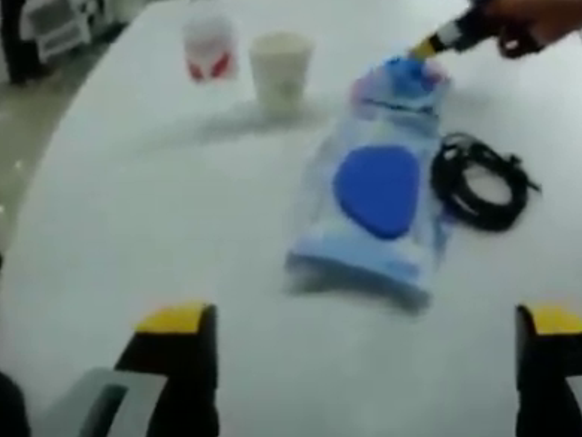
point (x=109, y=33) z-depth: 246 centimeters.
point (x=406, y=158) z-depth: 29 centimeters.
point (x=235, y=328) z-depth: 21 centimeters.
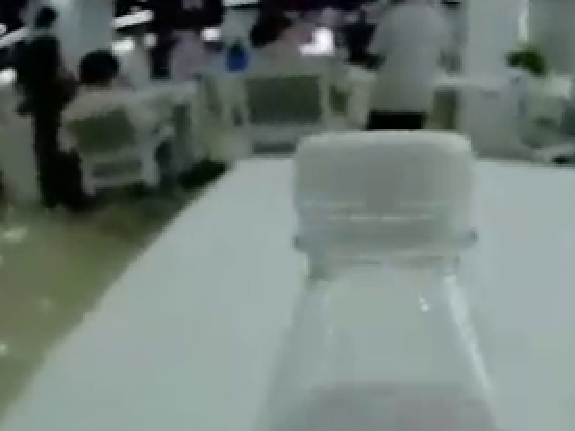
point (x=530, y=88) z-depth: 265 centimeters.
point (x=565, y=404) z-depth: 22 centimeters.
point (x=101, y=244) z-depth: 264 centimeters.
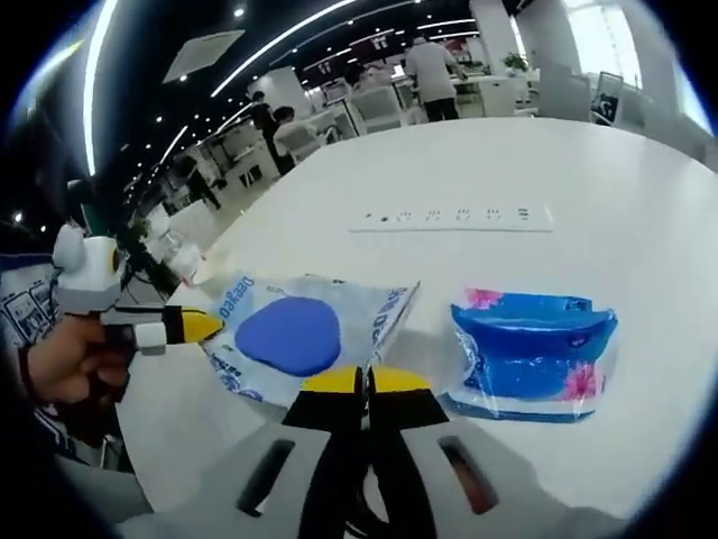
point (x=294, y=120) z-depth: 221 centimeters.
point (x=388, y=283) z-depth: 25 centimeters.
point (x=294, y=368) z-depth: 15 centimeters.
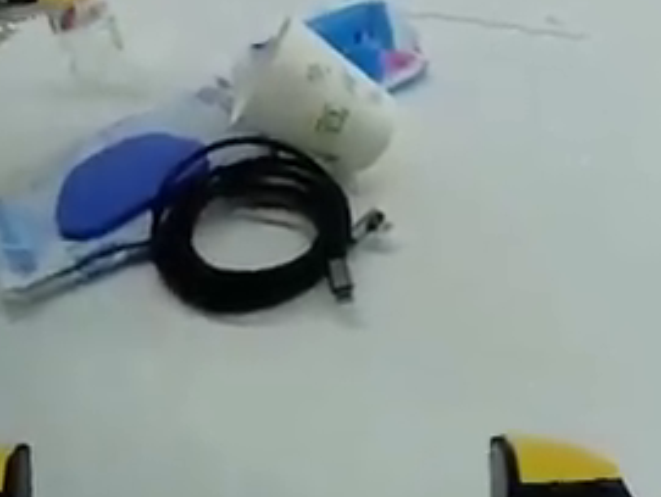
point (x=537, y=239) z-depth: 27 centimeters.
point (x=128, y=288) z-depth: 26 centimeters.
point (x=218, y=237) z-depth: 29 centimeters.
